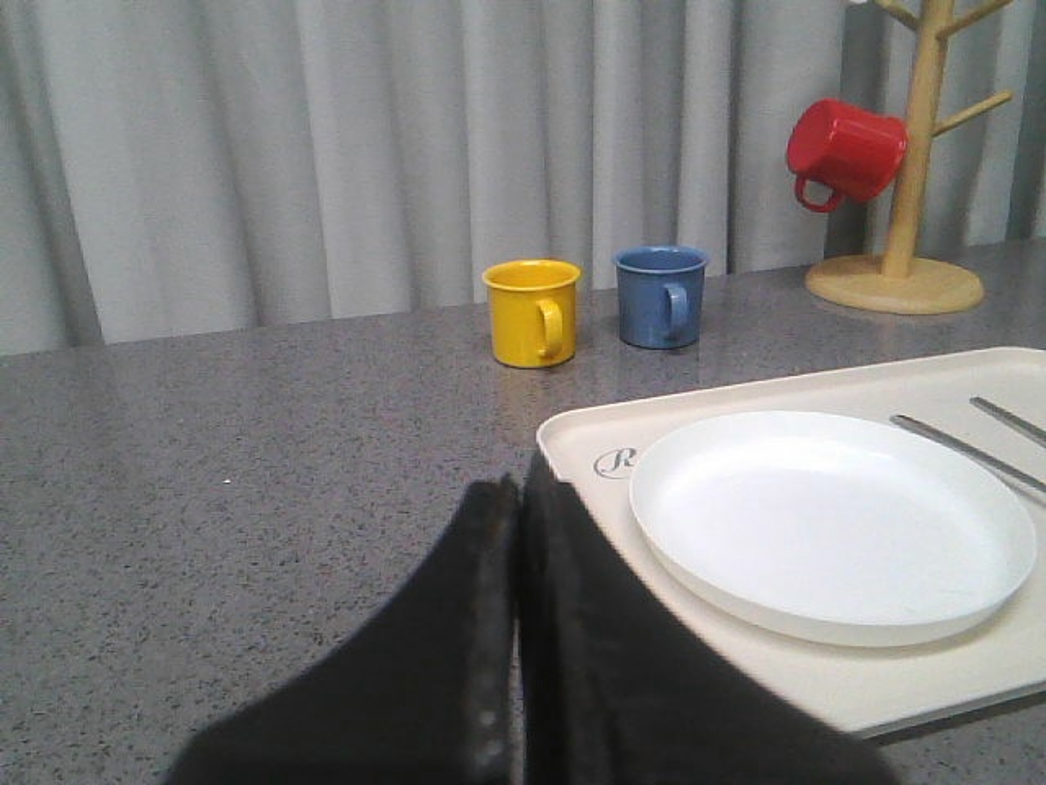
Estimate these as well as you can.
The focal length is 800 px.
**Question:** How wide does the red mug measure, in cm? Just the number.
**Answer:** 9.6

**Question:** I'd like the distance from the camera to the red mug. Use cm. Just the number.
**Answer:** 68.0

**Question:** How far off is the wooden mug tree from whoever took this picture, in cm? Just the number.
**Answer:** 75.7

**Question:** Could you work out the distance between the wooden mug tree at x=894, y=282 and the red mug at x=847, y=148, in cm? Just the number.
**Answer:** 15.1

